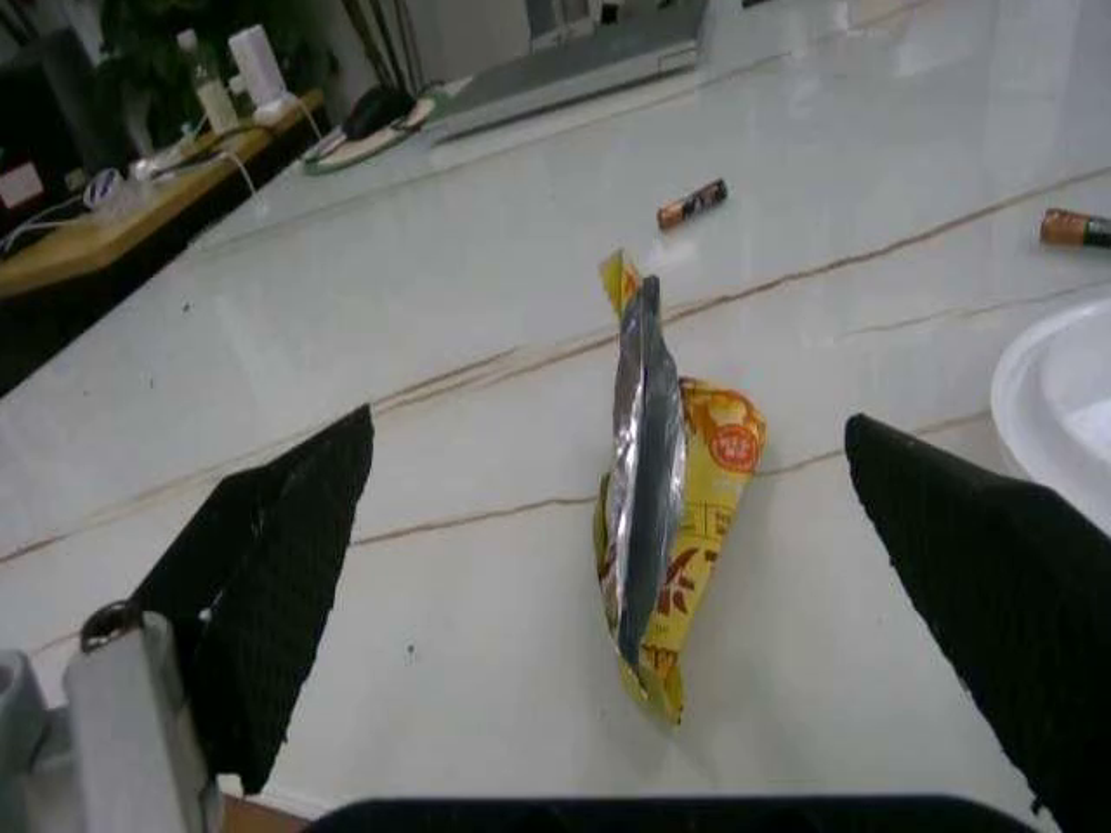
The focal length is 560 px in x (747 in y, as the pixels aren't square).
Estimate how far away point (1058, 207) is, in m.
0.222
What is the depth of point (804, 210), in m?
0.299
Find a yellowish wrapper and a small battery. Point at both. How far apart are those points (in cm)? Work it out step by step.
Yellowish wrapper: at (723, 424), depth: about 19.2 cm
Small battery: at (712, 195), depth: about 32.8 cm
Difference across the image: about 10.6 cm
Depth difference = 32.8 - 19.2 = 13.6 cm
Distance = sqrt(difference across the image^2 + depth difference^2) = sqrt(10.6^2 + 13.6^2) = 17.2 cm
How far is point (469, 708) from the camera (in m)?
0.175
